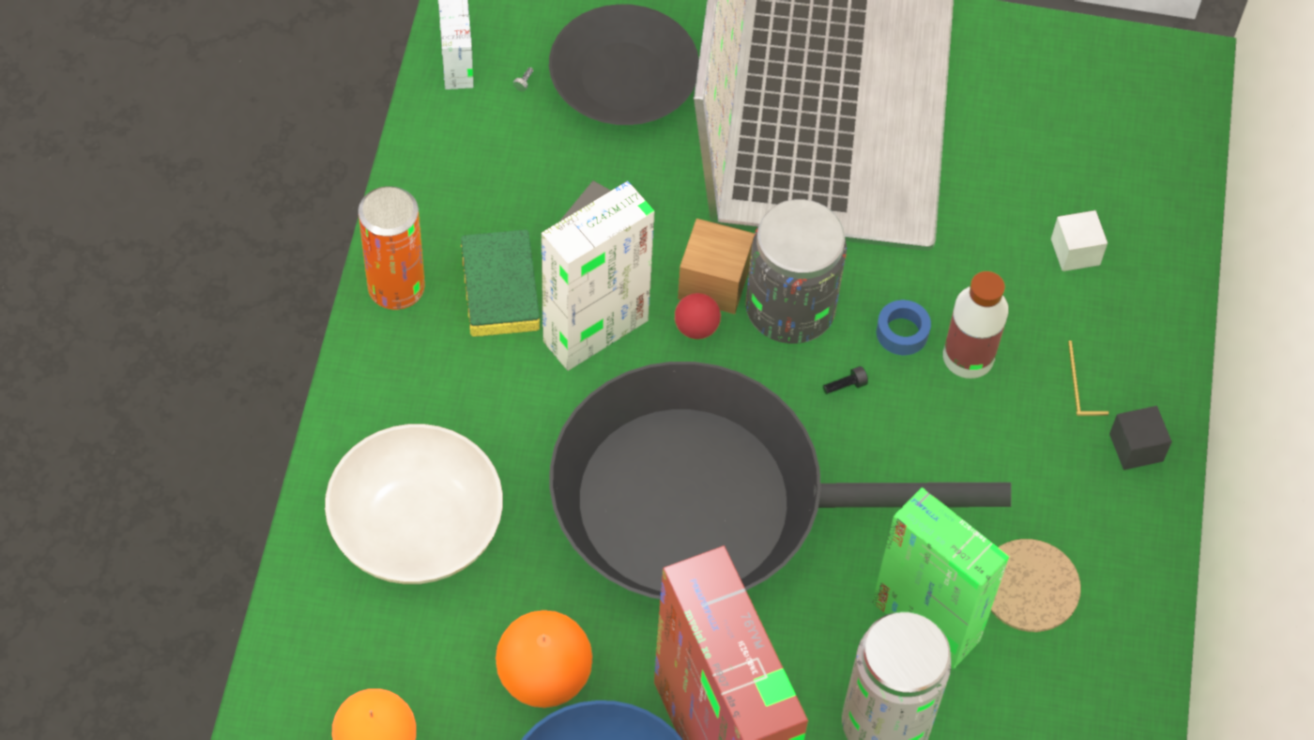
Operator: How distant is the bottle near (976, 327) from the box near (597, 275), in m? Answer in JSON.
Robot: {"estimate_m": 0.34}
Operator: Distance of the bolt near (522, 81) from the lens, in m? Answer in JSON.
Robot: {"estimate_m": 2.47}
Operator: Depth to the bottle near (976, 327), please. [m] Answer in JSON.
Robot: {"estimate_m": 2.26}
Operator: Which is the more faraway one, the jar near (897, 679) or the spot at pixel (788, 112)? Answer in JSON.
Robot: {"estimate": "spot at pixel (788, 112)"}
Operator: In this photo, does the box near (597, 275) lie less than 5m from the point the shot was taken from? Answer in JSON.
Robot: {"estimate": true}
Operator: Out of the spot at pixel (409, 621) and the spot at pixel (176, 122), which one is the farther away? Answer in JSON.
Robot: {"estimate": "spot at pixel (176, 122)"}
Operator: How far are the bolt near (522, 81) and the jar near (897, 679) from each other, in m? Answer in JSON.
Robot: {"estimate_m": 0.77}
